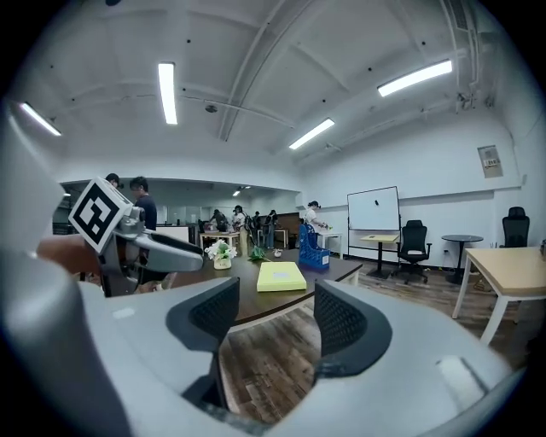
1. Which of the point at (324, 121) or the point at (222, 137) is the shorter distance from the camera?
Options: the point at (324, 121) | the point at (222, 137)
the point at (324, 121)
2. Report the depth value at the point at (194, 140).
Options: 277 cm | 128 cm
277 cm
3. From the viewpoint of this shot, is the point at (373, 232) under 100 cm away?
Options: No | Yes
No
4. closer one? the point at (380, 146) / the point at (223, 166)
Options: the point at (380, 146) | the point at (223, 166)
the point at (380, 146)
5. How far is the point at (193, 131) from me, looking through this camera?
Options: 163 cm | 271 cm
271 cm
